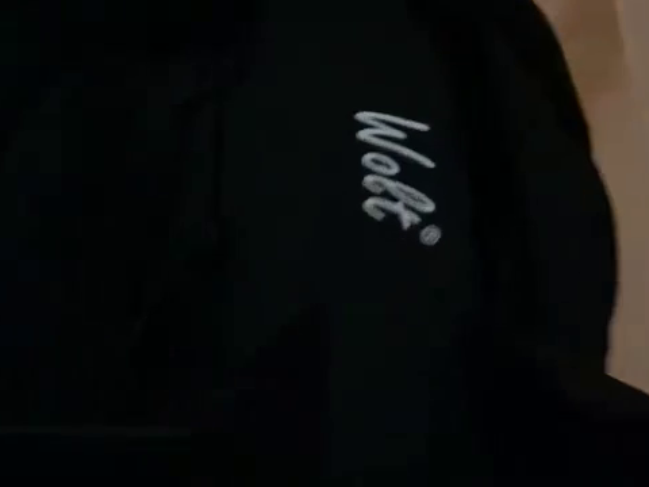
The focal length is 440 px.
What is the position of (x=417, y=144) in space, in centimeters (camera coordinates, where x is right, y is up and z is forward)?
(3.8, 4.1, 17.8)

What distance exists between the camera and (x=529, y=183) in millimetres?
172

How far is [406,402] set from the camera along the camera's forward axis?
151mm

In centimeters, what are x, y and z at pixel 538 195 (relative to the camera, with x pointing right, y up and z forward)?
(8.6, 1.9, 17.0)

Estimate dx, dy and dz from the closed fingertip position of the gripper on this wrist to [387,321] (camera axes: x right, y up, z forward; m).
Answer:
(0.007, -0.008, 0.049)

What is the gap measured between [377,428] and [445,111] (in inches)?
5.04

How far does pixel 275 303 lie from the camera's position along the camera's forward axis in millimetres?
166

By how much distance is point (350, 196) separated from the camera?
17.3 cm

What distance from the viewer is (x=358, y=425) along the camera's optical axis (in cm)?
14.9

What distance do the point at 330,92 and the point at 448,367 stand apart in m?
0.123

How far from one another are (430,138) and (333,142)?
4.0cm

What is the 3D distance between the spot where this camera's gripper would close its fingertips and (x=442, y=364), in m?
0.057

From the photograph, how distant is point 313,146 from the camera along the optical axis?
18.3 cm

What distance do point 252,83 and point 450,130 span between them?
9.2cm

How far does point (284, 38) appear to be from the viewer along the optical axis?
207 mm

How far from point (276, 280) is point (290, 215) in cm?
2.6

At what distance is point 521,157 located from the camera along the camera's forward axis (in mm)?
176

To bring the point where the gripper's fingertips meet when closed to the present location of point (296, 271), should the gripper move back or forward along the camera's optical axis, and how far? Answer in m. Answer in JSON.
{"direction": "forward", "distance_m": 0.059}

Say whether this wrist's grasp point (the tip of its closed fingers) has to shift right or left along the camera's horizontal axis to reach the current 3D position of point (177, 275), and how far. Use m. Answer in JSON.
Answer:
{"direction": "left", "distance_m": 0.075}

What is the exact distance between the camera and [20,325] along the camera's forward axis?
0.186 meters

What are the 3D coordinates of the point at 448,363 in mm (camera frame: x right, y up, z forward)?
(44, -43, 153)

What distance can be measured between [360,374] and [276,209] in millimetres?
72
